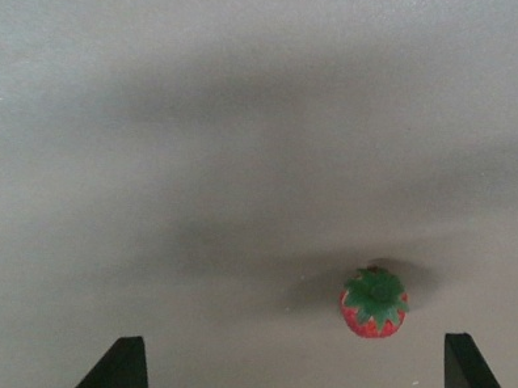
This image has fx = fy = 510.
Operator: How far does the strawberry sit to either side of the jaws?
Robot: 33 millimeters to the right
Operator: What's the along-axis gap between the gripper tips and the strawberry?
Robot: ~79 millimeters
